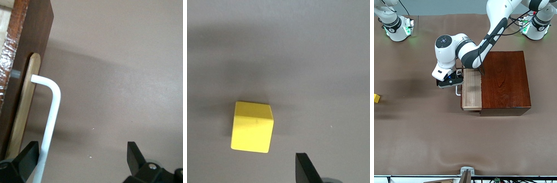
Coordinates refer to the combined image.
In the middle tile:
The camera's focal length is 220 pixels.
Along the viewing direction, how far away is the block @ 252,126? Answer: ~0.267 m
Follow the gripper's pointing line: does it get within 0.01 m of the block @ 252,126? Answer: No
